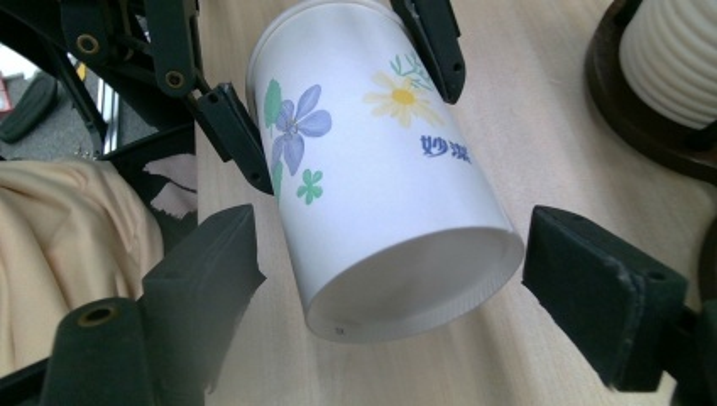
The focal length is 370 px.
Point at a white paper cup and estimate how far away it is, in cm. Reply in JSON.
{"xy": [405, 241], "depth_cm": 6.9}
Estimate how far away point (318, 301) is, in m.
0.079
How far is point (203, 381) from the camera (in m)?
0.066
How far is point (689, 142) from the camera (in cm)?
14.0
